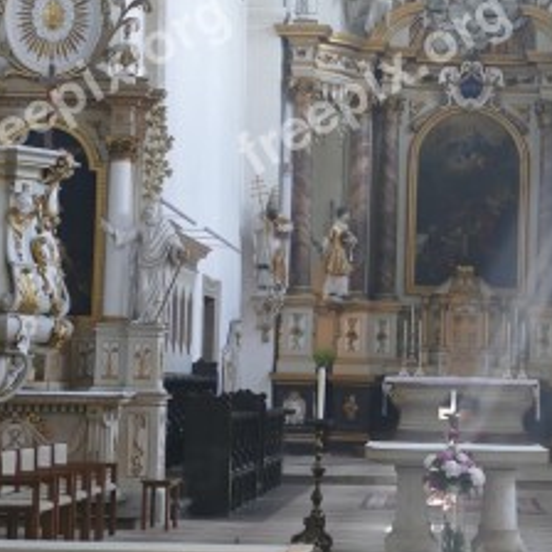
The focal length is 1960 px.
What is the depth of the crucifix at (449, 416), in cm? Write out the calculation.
Edges: (450, 389), (450, 444)
Physical size ≈ 36.4 cm
Size in pixels = 444 - 389 = 55 px
Distance from the camera = focal length * physical size / size in pixels = 1960 * 36.4 / 55 = 1297.2 cm
